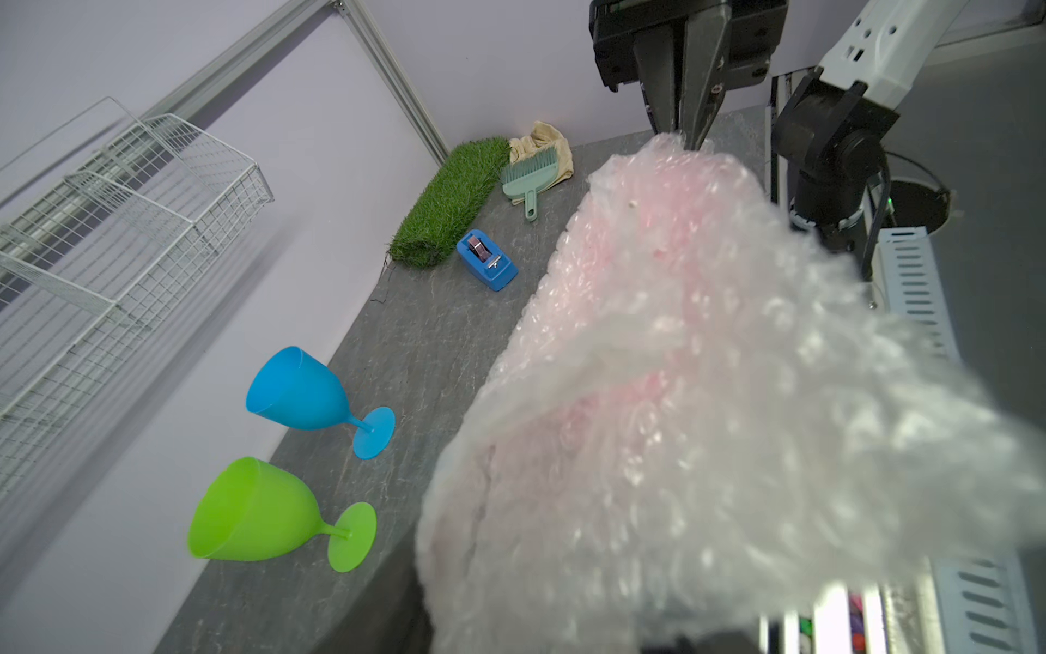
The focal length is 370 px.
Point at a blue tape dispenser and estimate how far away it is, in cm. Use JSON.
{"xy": [488, 262], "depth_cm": 59.8}
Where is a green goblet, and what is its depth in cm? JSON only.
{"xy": [256, 519], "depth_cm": 34.0}
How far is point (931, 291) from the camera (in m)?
0.34
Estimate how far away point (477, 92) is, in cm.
78.7
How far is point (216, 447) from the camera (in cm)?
60.0
